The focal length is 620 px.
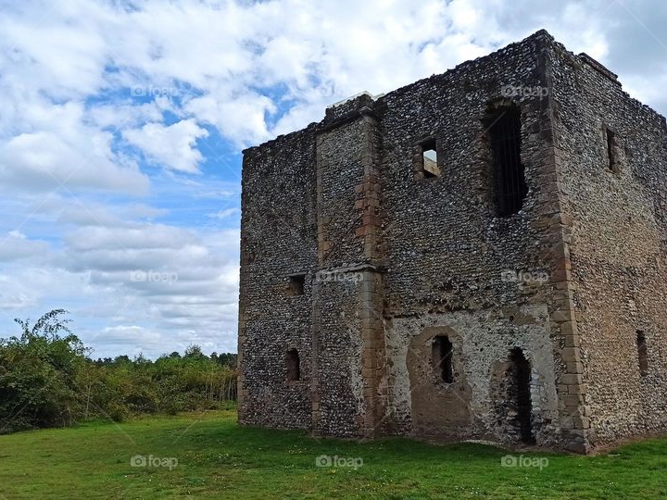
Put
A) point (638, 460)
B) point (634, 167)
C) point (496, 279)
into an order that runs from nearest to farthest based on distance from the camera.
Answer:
1. point (638, 460)
2. point (496, 279)
3. point (634, 167)

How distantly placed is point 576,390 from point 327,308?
23.2 ft

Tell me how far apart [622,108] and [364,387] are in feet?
34.6

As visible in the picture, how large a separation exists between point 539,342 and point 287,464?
243 inches

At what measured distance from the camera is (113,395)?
2851 cm

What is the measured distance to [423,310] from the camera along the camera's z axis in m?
16.0

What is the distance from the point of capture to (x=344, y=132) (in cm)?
1853

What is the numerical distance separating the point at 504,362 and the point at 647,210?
22.8ft

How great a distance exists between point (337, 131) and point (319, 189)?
6.04 ft

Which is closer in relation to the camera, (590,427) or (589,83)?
(590,427)

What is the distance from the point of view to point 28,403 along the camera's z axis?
24.2m

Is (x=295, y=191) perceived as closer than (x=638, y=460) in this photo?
No

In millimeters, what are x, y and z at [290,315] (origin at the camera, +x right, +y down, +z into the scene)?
(-1366, 2069, 19680)

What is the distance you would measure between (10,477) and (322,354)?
26.7 feet

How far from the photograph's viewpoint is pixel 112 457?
15504mm

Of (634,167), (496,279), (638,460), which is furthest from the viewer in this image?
(634,167)

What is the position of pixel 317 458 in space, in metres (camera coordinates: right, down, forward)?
(-0.37, 4.70, 13.99)

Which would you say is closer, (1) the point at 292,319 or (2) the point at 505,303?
(2) the point at 505,303

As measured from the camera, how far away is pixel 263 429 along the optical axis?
1932 centimetres

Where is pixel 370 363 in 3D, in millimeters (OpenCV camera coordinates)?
(955, 2968, 16287)

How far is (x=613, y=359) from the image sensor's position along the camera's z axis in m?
14.6

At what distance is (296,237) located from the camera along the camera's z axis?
65.9 feet

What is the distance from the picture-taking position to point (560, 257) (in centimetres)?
1376
